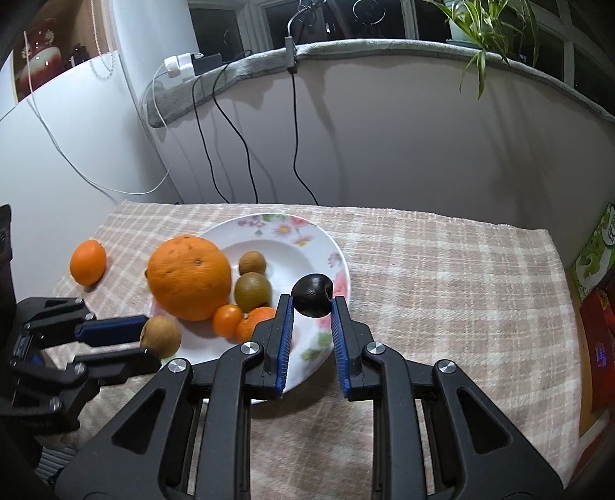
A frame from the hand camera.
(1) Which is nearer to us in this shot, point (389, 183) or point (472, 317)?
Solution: Point (472, 317).
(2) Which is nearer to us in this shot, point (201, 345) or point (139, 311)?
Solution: Point (201, 345).
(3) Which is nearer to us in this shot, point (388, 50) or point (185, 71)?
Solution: Point (388, 50).
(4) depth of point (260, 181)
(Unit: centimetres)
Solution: Approx. 51.7 centimeters.
